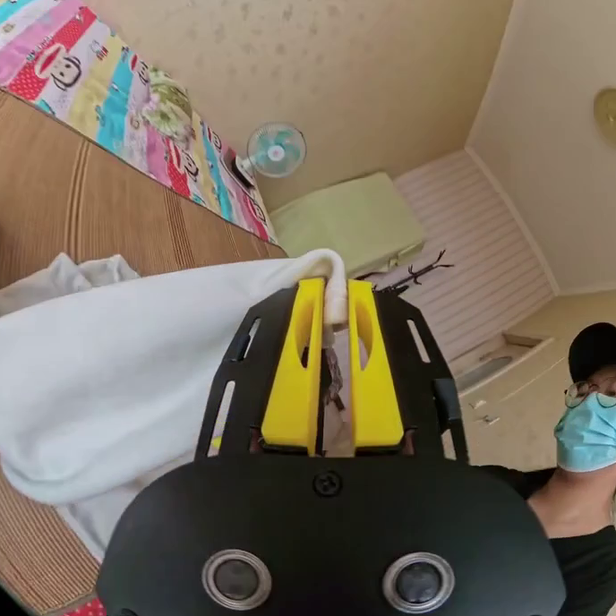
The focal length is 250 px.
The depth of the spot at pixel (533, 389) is 1.1 m.
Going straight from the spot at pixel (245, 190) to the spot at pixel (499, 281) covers 2.9 m.
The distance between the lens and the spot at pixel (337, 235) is 2.4 m.
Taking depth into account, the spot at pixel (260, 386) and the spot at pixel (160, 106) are 1.2 m apart.
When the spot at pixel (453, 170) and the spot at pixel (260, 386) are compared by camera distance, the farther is the spot at pixel (453, 170).
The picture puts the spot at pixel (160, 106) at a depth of 0.7 m.
